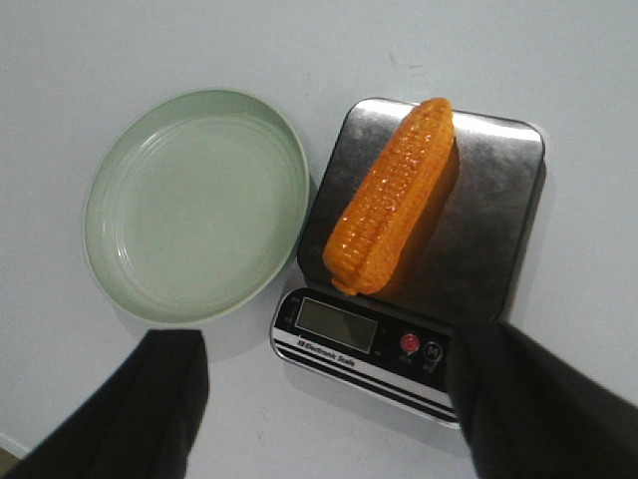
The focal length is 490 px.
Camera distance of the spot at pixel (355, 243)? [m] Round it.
0.29

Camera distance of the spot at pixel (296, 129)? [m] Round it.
0.42

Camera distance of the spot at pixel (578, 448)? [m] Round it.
0.07

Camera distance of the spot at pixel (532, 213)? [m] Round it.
0.31

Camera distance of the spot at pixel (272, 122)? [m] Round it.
0.40

